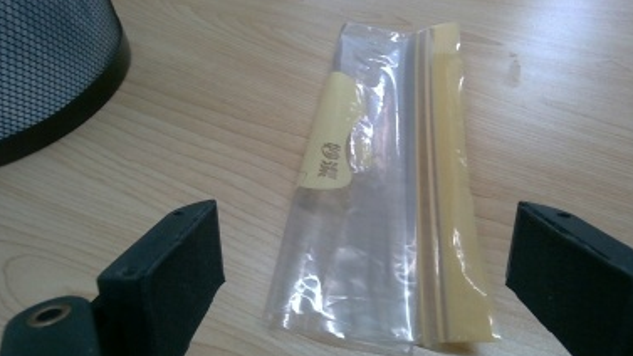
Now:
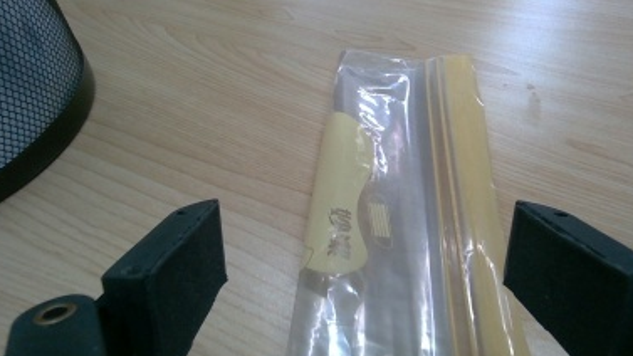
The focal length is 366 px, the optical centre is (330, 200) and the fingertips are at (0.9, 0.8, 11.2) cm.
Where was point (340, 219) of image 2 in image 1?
[330, 150]
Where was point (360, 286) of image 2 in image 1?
[345, 207]
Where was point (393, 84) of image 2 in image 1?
[386, 52]
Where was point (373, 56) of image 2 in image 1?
[370, 28]
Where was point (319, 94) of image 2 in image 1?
[321, 61]
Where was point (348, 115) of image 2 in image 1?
[343, 75]
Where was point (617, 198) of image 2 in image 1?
[579, 145]
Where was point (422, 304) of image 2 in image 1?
[396, 220]
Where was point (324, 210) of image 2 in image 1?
[318, 145]
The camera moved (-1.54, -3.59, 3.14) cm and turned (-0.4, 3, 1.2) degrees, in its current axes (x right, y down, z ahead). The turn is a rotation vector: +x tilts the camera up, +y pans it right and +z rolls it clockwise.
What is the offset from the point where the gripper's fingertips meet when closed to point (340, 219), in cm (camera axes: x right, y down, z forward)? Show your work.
Match in image 1: (330, 150)
Lens distortion: small
With the camera's turn undone = (330, 150) rotated by (0.4, -3, -1.2) degrees = (310, 148)
Disparity in y = 148 − 219 = -71 px
Pixels from centre = 148 − 200 = -52 px
Depth = (focal length × move down − pixels from centre × move ahead) ÷ disparity = (366 × (-3.59) − (-52) × 3.14) ÷ (-71) = (-1313.94 − (-163.28)) ÷ (-71) = -1150.66 ÷ (-71) = 16.2 cm
Right of the camera = (x − centre x) × depth ÷ focal length = (340 − 330) × 16.2 ÷ 366 = 0.4 cm
Down from the camera = (y − centre y) × depth ÷ focal length = (219 − 200) × 16.2 ÷ 366 = 0.8 cm
Offset = (right, down, depth) − fingertips = (0.4, 0.8, 16.2) − (0.9, 0.8, 11.2) = (-0.5, 0.0, 5.0) cm
Between the fingers? no
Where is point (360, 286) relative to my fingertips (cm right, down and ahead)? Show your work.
Match in image 1: (345, 207)
Lens distortion: small
With the camera's turn undone = (345, 207) rotated by (0.4, -3, -1.2) degrees = (326, 204)
Disparity in y = 204 − 286 = -82 px
Pixels from centre = 204 − 200 = 4 px
Depth = (focal length × move down − pixels from centre × move ahead) ÷ disparity = (366 × (-3.59) − 4 × 3.14) ÷ (-82) = (-1313.94 − 12.56) ÷ (-82) = -1326.5 ÷ (-82) = 16.2 cm
Right of the camera = (x − centre x) × depth ÷ focal length = (360 − 330) × 16.2 ÷ 366 = 1.3 cm
Down from the camera = (y − centre y) × depth ÷ focal length = (286 − 200) × 16.2 ÷ 366 = 3.8 cm
Offset = (right, down, depth) − fingertips = (1.3, 3.8, 16.2) − (0.9, 0.8, 11.2) = (0.4, 3.0, 5.0) cm
Between the fingers? no
